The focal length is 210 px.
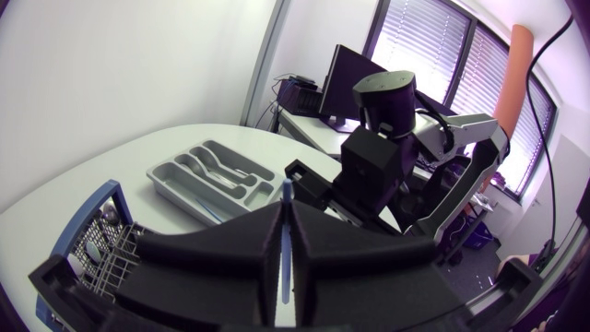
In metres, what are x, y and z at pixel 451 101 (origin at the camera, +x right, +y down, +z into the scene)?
(1.947, -0.572, 1.856)

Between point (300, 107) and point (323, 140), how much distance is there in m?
0.357

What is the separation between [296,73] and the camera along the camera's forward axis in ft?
6.675

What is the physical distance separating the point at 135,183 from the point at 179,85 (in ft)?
1.554

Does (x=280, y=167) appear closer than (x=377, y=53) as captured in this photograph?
Yes

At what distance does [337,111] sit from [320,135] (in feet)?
0.767

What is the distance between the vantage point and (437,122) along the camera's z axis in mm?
185

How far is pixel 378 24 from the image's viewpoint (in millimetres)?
1810

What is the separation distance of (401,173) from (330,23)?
211.5cm

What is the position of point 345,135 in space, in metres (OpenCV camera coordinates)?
(0.404, -0.105, 1.394)

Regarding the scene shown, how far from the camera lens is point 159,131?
0.714m

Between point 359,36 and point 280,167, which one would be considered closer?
point 280,167

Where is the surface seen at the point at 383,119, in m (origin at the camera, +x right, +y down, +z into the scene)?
(0.091, -0.029, 0.179)

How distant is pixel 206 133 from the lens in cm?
82.3

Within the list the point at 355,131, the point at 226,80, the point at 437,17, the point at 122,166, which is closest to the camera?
the point at 355,131

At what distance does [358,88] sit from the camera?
18.6cm

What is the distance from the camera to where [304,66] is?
2.026 meters

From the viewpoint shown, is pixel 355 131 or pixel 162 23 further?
pixel 162 23

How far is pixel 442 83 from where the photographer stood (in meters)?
1.829

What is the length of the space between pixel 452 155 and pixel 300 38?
1938 mm

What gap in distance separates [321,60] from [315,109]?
31.92 inches

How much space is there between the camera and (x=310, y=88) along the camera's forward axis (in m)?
1.412

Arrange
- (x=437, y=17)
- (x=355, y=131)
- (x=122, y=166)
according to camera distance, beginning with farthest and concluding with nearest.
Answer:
(x=437, y=17) > (x=122, y=166) > (x=355, y=131)
